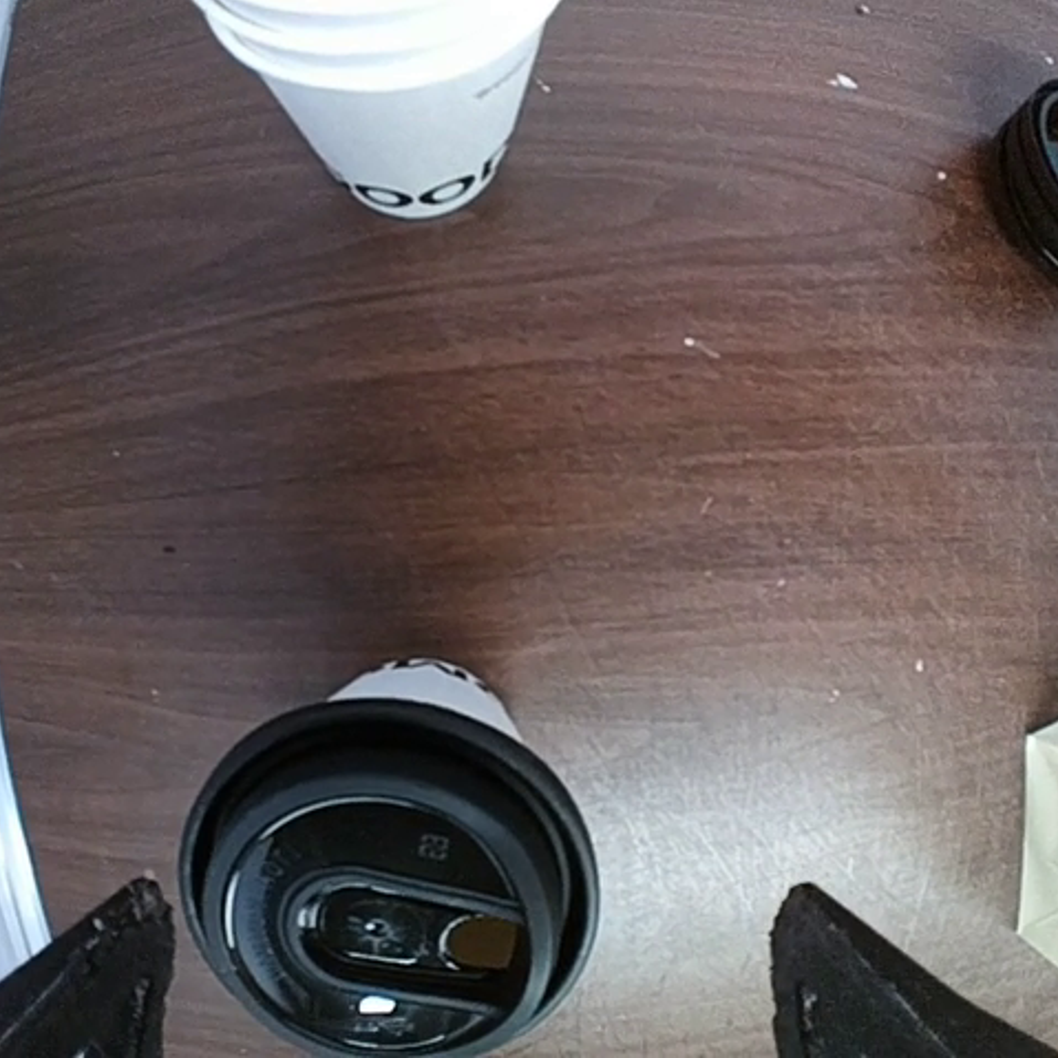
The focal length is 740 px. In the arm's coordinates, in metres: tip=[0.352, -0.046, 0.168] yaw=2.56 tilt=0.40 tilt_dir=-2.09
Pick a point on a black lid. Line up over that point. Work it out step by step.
Black lid: pixel (389, 875)
Spot straight below the gripper: (478, 838)
Gap right in the picture ~ -0.016 m
Gap up in the picture ~ -0.008 m
Picture right, in the arm's axes = (cos(yaw), sin(yaw)) = (cos(2.56), sin(2.56)) = (-0.836, 0.549)
Picture up, in the arm's axes = (-sin(yaw), cos(yaw)) = (-0.549, -0.836)
Move = gap right * picture right + gap up * picture up = -0.016 * (-0.836, 0.549) + (-0.008) * (-0.549, -0.836) = (0.018, -0.002) m
Goal = tip + move = (0.352, -0.046) + (0.018, -0.002) = (0.370, -0.048) m
Distance to move = sqrt(0.018**2 + (-0.002)**2) = 0.018 m
Lined up to begin with (within 0.02 m)? 0.018 < 0.02, so yes
